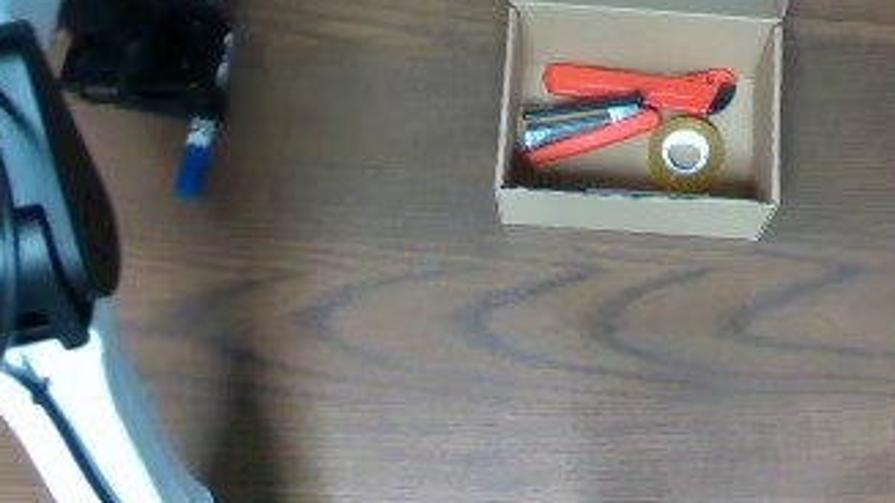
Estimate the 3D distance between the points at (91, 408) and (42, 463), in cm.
4.1
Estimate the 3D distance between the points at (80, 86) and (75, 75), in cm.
1.0
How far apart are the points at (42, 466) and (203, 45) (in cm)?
32.6
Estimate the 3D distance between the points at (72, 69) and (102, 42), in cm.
7.4
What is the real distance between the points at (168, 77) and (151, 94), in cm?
3.0
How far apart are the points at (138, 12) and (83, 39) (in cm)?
4.0
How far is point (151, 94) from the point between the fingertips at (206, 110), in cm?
8.2
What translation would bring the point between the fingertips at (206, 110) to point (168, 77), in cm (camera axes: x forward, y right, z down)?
-10.3, 0.5, -2.1
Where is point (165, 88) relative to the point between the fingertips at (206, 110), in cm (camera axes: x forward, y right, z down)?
-10.6, 0.5, -1.3
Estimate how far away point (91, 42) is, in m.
0.80
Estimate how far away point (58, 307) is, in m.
0.53
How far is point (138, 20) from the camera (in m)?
0.79
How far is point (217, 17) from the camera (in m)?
0.84
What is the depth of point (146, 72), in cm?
82.7
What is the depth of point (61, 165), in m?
0.53
